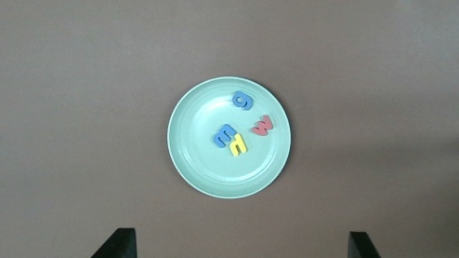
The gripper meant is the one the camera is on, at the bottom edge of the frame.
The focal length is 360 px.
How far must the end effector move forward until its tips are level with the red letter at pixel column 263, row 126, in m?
0.44
